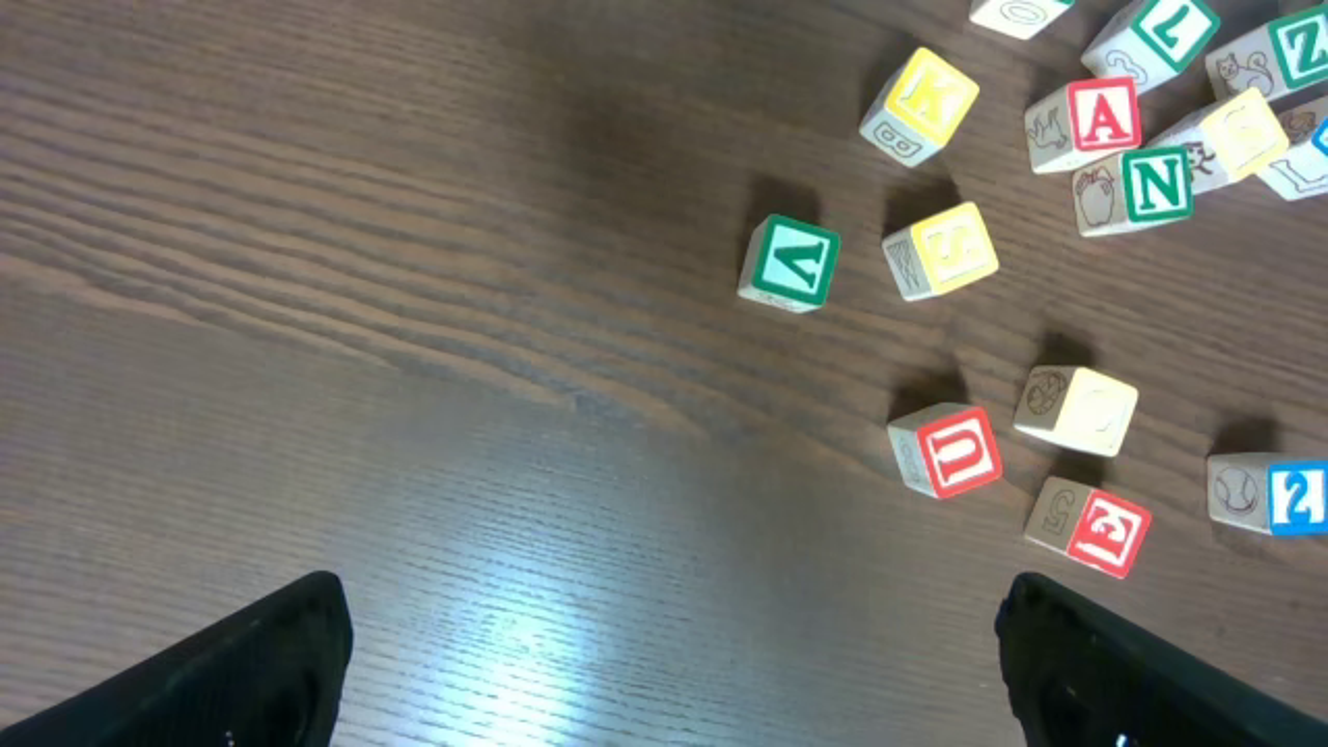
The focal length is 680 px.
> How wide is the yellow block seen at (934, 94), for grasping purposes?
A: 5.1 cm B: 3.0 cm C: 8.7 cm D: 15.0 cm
B
